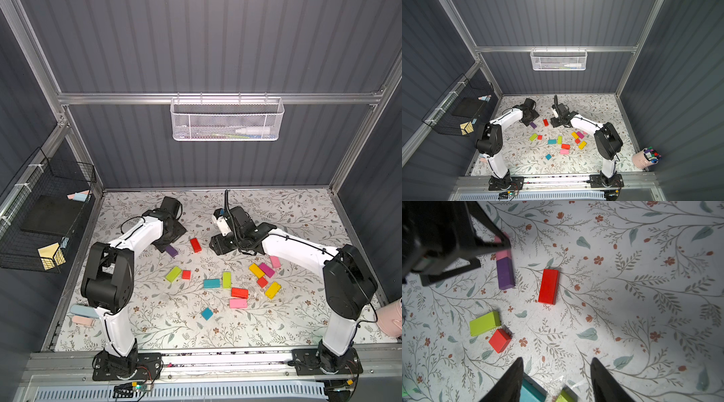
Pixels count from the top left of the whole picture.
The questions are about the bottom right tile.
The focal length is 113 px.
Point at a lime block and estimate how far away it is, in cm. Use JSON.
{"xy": [484, 323], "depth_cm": 22.4}
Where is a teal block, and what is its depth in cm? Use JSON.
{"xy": [531, 392], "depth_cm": 18.4}
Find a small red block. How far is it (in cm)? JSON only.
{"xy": [499, 340], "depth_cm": 21.0}
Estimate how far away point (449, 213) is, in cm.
8.4
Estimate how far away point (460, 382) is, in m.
0.23
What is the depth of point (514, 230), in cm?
26.5
